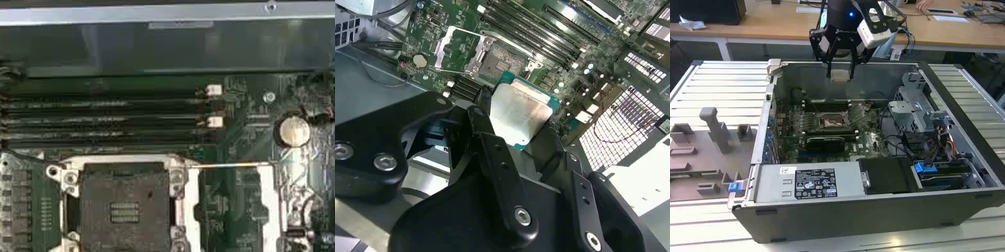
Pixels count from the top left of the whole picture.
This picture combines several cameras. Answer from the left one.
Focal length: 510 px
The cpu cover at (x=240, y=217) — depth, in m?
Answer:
The camera is 0.342 m from the cpu cover at (x=240, y=217).
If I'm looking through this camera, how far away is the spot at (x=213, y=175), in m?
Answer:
Looks like 0.343 m.
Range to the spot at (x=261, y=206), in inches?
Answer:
That's 13.6 in.
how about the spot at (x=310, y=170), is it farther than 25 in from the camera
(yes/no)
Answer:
No
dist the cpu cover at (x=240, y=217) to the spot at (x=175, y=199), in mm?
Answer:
The distance is about 45 mm.
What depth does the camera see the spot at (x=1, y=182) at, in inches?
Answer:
12.9 in or so.
